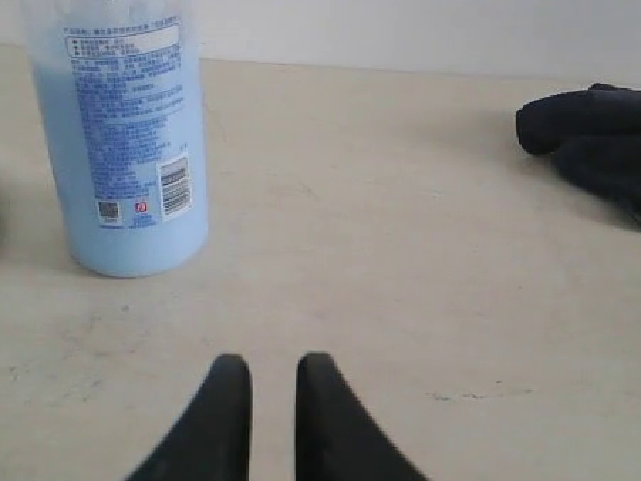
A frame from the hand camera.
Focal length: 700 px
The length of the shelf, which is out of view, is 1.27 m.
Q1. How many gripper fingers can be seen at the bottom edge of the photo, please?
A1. There are two gripper fingers in view.

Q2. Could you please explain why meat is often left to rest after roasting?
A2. Resting lets the juices settle, so less is lost when the meat is sliced.

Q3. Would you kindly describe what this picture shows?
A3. A pale, slightly marked surface holds a light blue bottle with a printed label on the left and a dark, soft-looking item on the right, with black gripper fingers in the foreground.

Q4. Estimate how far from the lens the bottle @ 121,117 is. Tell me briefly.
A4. The bottle @ 121,117 appears at a camera distance of 13.6 inches.

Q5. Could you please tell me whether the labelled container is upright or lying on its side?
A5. It is upright.

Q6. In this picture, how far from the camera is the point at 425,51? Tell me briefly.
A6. The depth at the point at 425,51 is 26.0 inches.

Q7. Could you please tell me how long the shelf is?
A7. 1.27 m

